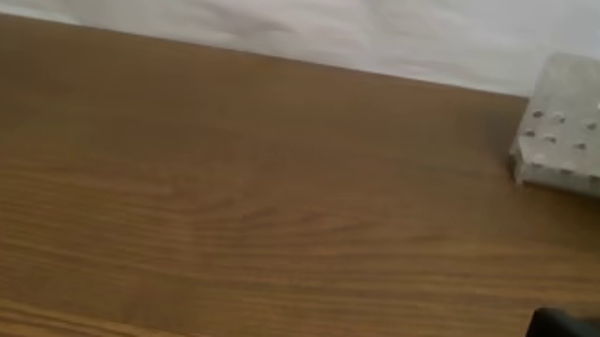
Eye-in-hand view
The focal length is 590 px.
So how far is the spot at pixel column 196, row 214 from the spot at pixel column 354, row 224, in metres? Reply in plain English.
The vector from the spot at pixel column 196, row 214 to the spot at pixel column 354, row 224 has a length of 0.108 metres.

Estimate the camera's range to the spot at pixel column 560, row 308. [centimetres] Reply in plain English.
The depth of the spot at pixel column 560, row 308 is 38.1 centimetres.

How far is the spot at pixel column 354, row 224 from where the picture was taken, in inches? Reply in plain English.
The camera sees the spot at pixel column 354, row 224 at a depth of 16.2 inches.

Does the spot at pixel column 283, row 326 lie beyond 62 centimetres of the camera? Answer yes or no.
no

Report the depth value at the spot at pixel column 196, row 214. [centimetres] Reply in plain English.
Looking through the camera, the spot at pixel column 196, row 214 is about 39.1 centimetres away.

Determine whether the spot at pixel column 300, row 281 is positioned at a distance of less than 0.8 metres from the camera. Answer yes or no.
yes

